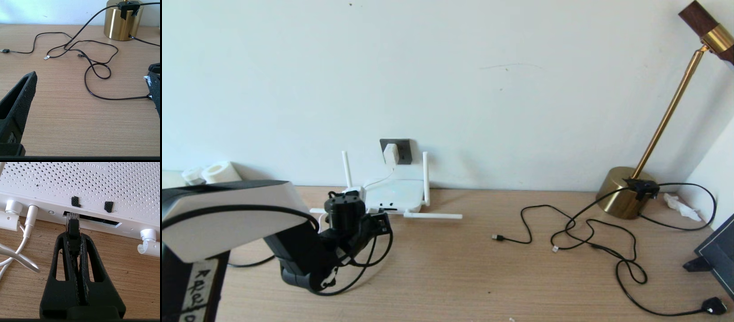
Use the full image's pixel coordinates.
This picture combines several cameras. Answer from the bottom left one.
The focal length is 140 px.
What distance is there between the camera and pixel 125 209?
0.463ft

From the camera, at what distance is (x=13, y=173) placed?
124 mm

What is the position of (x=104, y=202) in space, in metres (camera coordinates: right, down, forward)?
(0.022, -0.036, 0.137)

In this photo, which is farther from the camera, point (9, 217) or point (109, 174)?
point (109, 174)

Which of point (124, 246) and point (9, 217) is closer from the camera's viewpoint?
point (9, 217)

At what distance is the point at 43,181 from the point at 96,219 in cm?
6.3

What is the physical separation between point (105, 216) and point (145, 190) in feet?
0.173

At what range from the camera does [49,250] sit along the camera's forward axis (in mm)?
148

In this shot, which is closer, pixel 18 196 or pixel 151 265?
pixel 18 196

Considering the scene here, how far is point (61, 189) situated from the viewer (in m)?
0.131

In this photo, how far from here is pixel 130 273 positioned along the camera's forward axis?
0.165 meters

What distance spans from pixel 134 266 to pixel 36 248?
0.109m

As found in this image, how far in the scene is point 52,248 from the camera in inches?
5.88

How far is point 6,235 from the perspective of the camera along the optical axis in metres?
0.141

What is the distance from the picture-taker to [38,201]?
12.3 cm

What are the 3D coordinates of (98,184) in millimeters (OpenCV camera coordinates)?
(17, -55, 142)

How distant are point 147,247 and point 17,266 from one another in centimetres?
12.4

